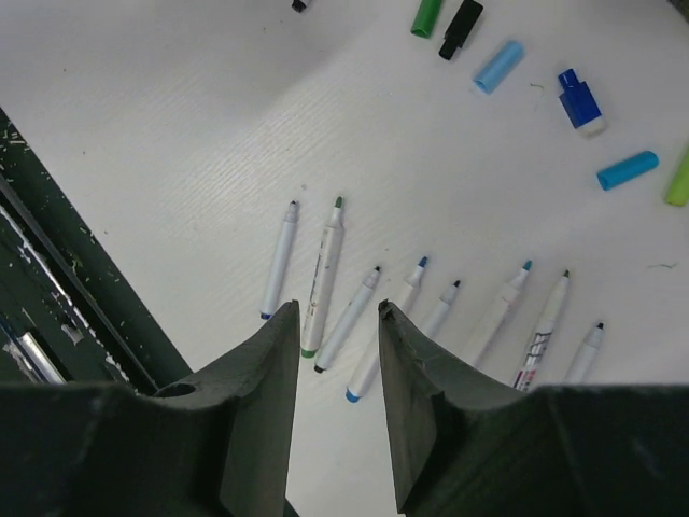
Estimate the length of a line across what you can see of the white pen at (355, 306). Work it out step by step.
Real size ≈ 8.6 cm
Edge pixels: (316, 371), (379, 267)
Apparent size = √((379 − 316)² + (371 − 267)²) = 122 px
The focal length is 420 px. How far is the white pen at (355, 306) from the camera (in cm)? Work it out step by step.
Depth = focal length × real size ÷ apparent size = 420 × 8.6 ÷ 122 = 29.6 cm
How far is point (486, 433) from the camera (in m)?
0.047
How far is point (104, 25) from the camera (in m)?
0.290
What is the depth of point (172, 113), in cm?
29.1
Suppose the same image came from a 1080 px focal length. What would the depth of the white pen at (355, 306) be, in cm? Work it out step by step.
Depth = focal length × real size ÷ apparent size = 1080 × 8.6 ÷ 122 = 76.1 cm
